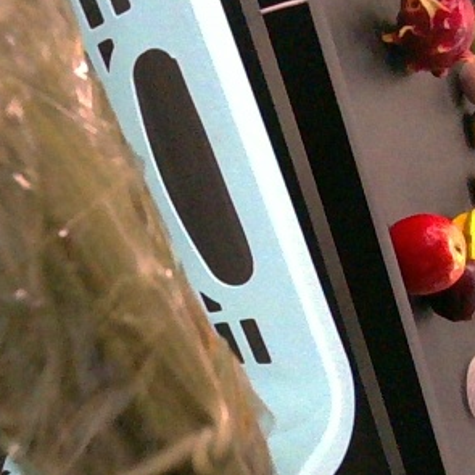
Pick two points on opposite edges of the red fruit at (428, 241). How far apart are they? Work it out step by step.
Real size: about 9.3 cm
Endpoints: (421, 214), (441, 291)
Apparent size = sqrt((441 - 421)^2 + (291 - 214)^2) = 80 px
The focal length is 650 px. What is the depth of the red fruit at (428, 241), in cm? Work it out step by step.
Distance from the camera = focal length * real size / apparent size = 650 * 9.3 / 80 = 75.6 cm
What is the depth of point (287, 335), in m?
0.306
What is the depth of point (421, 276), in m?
0.748
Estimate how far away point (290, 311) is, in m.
0.300
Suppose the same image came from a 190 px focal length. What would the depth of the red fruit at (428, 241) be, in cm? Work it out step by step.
Distance from the camera = focal length * real size / apparent size = 190 * 9.3 / 80 = 22.1 cm
